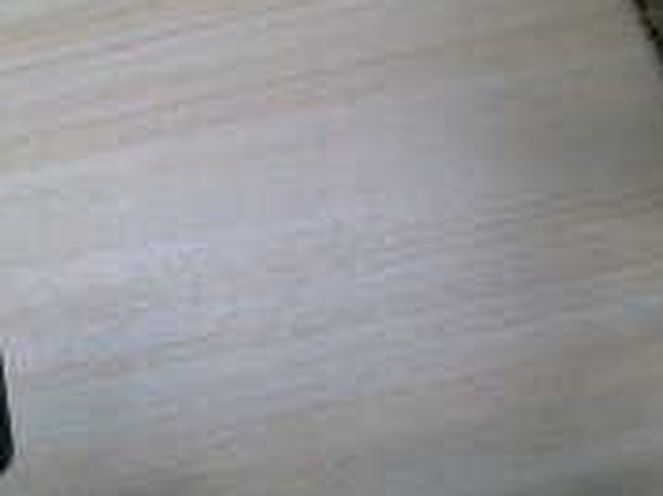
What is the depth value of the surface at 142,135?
13.8 cm
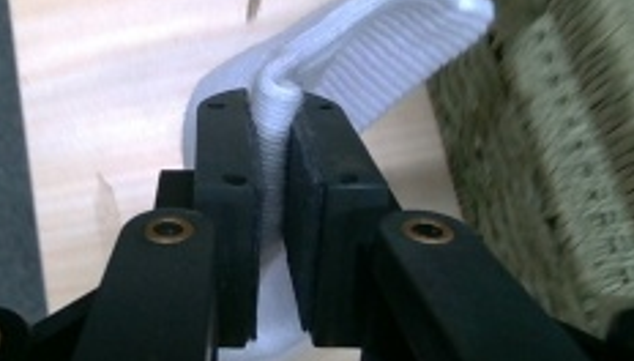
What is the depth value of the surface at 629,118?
14.9 cm
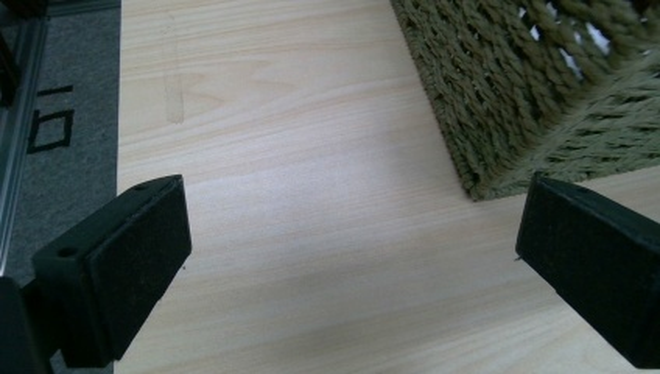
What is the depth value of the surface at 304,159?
17.8 cm
